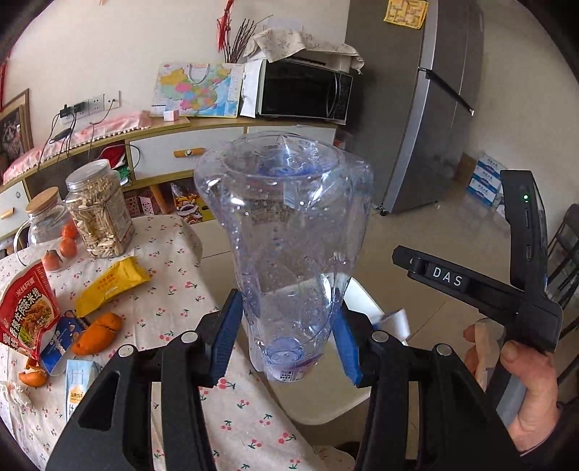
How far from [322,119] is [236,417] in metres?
1.083

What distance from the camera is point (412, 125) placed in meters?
0.806

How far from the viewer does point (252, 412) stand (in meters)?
0.176

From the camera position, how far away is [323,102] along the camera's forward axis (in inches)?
34.10

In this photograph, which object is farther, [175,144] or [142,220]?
[175,144]

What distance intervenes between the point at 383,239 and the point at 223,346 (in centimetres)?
101.5

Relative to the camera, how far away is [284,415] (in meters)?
0.182

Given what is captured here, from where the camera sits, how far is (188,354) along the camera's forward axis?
0.065 metres

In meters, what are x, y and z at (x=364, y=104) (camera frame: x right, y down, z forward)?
(0.426, -0.726, 0.990)

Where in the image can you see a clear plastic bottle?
(284, 232)

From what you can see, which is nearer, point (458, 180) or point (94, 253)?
point (94, 253)

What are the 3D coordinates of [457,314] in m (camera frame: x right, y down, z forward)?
(0.679, 0.293, 0.650)

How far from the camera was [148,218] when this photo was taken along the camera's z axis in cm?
39.0

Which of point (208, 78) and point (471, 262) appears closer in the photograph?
point (208, 78)

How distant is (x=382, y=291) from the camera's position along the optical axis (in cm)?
72.7

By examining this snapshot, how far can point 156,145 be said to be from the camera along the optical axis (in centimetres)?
68.7

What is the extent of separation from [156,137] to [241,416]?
0.866m

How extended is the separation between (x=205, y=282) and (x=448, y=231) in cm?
139.9
